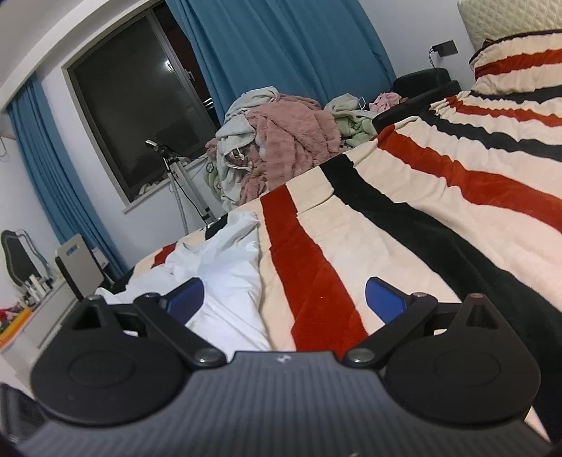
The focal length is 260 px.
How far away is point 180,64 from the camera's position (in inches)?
64.93

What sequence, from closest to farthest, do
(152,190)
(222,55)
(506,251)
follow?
(506,251) → (222,55) → (152,190)

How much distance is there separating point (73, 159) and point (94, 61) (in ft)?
2.792

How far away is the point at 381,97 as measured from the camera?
4.964ft

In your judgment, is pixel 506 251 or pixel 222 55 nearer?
pixel 506 251

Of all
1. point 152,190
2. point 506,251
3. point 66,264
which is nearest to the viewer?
point 506,251

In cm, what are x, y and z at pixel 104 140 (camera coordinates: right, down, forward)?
(-146.4, -61.6, 167.4)

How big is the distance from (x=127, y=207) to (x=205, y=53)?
1.289 meters

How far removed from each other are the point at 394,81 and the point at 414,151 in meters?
1.468

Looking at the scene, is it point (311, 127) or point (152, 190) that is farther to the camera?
point (152, 190)

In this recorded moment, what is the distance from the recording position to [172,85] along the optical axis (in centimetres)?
169.3

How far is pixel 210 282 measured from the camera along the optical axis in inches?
18.95

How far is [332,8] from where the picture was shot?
1.526 m

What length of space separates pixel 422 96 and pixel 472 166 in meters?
0.984

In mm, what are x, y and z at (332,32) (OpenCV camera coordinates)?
(361, -1402, 1602)

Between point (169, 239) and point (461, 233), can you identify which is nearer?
point (461, 233)

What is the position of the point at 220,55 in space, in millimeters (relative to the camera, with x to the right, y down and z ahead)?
(-452, -1128, 1529)

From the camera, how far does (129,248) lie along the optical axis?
1853 millimetres

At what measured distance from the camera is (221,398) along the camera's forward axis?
0.042 m

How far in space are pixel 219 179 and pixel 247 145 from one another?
13.81 inches

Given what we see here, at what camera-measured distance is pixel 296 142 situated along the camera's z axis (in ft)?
4.239

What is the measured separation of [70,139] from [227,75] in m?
1.399

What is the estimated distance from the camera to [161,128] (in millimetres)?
1775
